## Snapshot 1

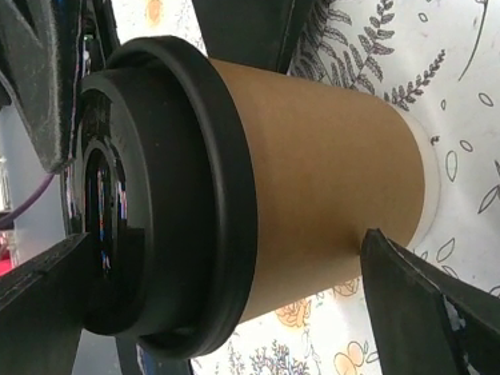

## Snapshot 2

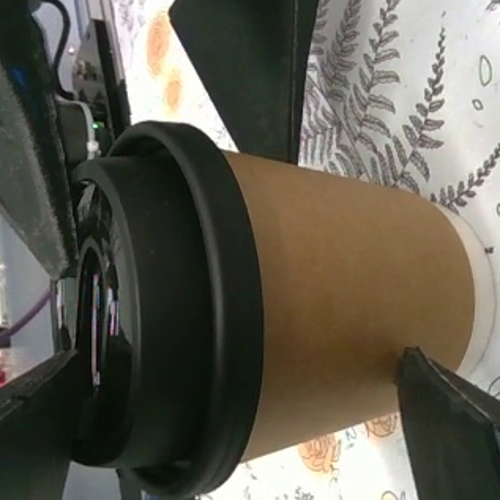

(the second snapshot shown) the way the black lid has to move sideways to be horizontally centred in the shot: right.
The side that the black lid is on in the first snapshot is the left.
